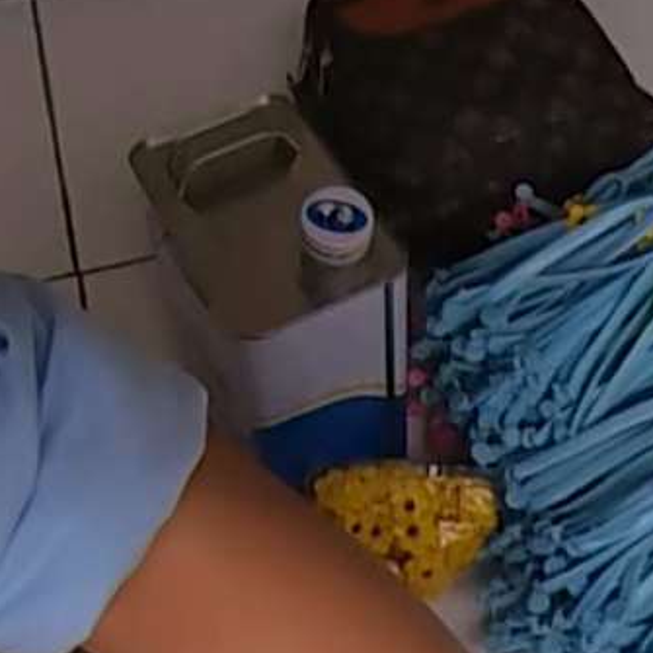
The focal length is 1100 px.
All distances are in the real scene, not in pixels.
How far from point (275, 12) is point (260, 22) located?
1.9 centimetres

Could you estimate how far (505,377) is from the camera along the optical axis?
2.223 ft

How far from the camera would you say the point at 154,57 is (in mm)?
1130

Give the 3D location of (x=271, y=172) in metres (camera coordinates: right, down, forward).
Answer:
(-0.032, -0.090, 0.636)

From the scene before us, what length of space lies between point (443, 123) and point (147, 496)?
0.582 m

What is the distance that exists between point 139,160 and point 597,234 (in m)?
0.280

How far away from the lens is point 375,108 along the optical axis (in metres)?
0.803

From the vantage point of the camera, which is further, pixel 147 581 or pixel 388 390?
pixel 388 390

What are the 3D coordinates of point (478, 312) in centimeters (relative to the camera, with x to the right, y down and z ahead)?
(9.4, -0.9, 67.3)

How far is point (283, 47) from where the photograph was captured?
1.130 metres

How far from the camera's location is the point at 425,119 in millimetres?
779

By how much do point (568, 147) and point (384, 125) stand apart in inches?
5.26

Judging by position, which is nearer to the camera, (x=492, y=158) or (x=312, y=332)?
(x=312, y=332)

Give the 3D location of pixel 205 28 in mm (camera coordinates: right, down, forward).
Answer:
(-123, -305, 1118)

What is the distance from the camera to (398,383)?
0.648 metres

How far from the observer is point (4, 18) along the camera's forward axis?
107.9 centimetres

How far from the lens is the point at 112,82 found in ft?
3.733

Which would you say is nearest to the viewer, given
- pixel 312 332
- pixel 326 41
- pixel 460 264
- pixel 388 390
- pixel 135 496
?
pixel 135 496

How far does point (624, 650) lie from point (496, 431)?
149 millimetres

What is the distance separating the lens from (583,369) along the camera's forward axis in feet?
2.190

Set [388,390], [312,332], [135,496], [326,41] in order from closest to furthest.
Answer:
[135,496] → [312,332] → [388,390] → [326,41]

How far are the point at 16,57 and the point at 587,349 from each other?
24.17 inches

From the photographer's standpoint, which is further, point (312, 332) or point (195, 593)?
point (312, 332)
